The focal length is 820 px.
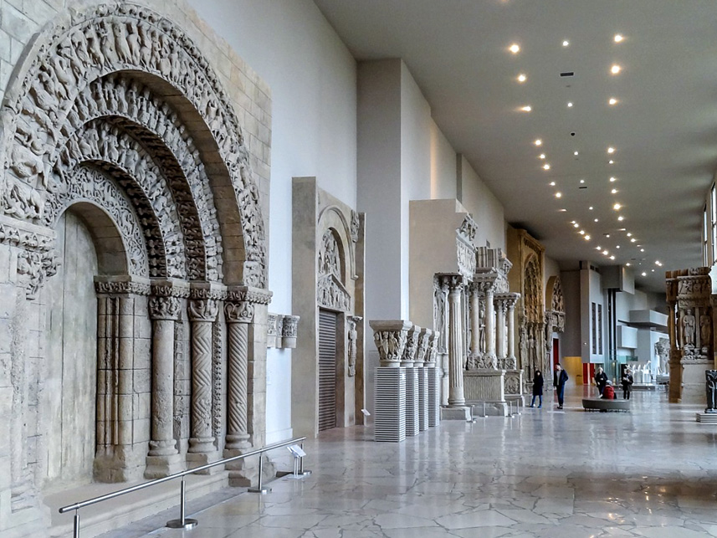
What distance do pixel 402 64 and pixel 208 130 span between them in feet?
35.5

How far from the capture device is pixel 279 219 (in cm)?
1449

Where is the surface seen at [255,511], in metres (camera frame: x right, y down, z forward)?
(-1.02, 2.41, 8.16)

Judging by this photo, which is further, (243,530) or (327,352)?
(327,352)

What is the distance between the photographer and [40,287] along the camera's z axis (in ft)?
21.5

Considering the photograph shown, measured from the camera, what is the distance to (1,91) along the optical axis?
19.3 ft

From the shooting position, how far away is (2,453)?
573 cm

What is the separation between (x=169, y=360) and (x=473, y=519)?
12.9ft

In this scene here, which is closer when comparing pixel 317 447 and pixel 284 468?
pixel 284 468

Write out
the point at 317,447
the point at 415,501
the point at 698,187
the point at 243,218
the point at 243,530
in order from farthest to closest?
the point at 698,187 > the point at 317,447 > the point at 243,218 > the point at 415,501 > the point at 243,530

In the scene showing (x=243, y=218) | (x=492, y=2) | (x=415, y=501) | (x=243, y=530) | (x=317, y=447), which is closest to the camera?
(x=243, y=530)

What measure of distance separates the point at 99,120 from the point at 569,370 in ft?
160

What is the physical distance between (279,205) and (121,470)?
21.7 ft

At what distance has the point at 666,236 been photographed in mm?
43596

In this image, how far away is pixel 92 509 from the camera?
731 centimetres

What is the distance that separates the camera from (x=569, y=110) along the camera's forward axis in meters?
23.0

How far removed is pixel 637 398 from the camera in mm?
35651

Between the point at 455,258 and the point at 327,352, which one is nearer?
the point at 327,352

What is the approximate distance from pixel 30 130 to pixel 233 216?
4274 mm

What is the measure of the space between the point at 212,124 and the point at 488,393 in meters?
15.3

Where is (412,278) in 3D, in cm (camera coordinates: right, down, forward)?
(133, 23, 2013)

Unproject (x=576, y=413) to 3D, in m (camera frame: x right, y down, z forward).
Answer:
(6.35, 4.22, 23.95)

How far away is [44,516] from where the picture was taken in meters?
6.17
